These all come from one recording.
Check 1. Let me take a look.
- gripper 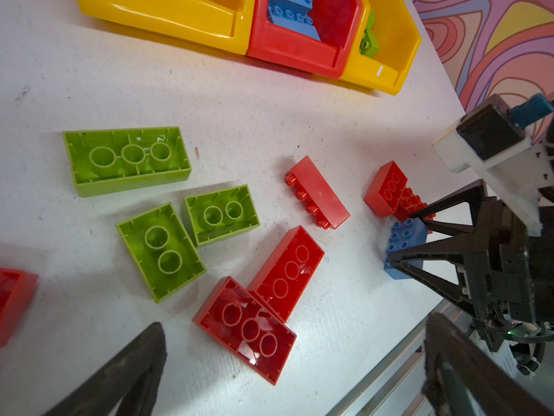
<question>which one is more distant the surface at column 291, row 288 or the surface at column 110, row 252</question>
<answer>surface at column 291, row 288</answer>
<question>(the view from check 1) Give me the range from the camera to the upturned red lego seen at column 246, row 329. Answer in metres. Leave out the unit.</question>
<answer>0.155</answer>
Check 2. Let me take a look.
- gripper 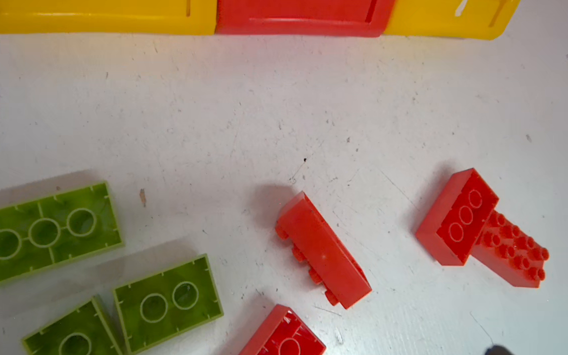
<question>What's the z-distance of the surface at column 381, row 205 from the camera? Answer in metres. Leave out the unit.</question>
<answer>0.250</answer>
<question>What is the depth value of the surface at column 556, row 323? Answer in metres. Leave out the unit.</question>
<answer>0.292</answer>
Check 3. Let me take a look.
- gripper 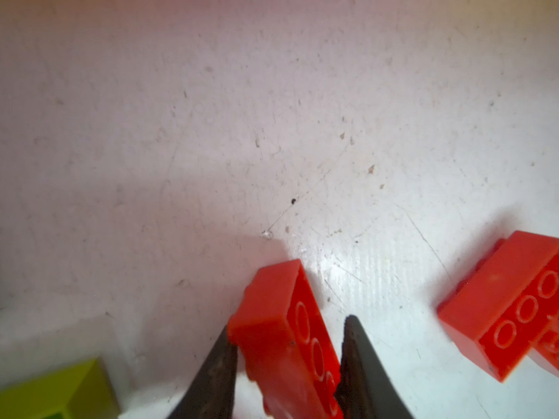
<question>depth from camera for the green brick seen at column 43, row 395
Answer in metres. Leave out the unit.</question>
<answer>0.074</answer>
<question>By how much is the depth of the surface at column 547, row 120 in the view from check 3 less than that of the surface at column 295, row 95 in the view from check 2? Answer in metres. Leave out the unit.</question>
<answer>0.111</answer>
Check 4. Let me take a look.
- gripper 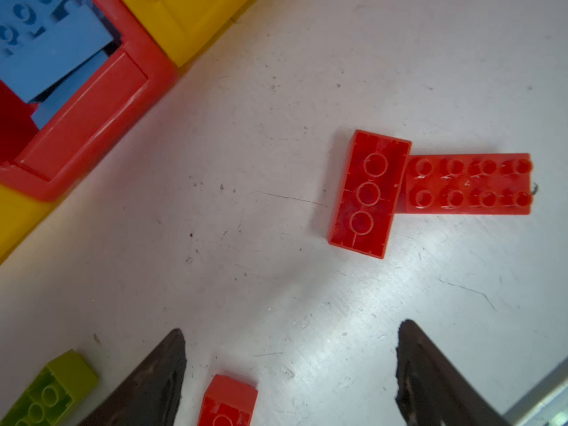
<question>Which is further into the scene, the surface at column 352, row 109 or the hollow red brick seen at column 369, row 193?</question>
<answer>surface at column 352, row 109</answer>
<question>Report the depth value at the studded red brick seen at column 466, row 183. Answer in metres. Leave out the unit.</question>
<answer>0.138</answer>
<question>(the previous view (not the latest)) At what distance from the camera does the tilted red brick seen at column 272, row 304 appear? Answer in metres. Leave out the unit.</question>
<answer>0.077</answer>
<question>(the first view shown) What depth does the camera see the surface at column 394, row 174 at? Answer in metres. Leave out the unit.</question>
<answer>0.286</answer>
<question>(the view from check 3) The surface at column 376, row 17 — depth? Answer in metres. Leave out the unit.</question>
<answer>0.099</answer>
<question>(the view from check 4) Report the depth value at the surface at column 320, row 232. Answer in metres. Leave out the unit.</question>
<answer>0.164</answer>
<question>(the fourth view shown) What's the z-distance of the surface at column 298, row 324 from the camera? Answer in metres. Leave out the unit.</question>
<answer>0.165</answer>
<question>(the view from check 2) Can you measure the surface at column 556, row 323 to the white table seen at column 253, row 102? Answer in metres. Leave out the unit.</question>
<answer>0.305</answer>
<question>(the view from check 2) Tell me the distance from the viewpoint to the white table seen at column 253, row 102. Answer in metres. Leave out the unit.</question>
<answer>0.230</answer>
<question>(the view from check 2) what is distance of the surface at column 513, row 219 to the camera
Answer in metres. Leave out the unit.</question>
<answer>0.297</answer>
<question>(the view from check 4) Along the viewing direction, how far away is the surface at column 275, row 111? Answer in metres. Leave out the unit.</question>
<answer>0.167</answer>
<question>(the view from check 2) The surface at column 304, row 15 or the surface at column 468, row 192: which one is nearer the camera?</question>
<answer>surface at column 304, row 15</answer>
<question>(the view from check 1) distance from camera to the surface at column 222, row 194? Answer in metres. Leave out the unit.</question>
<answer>0.170</answer>
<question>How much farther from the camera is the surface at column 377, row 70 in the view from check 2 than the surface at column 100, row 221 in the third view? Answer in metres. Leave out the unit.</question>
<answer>0.193</answer>
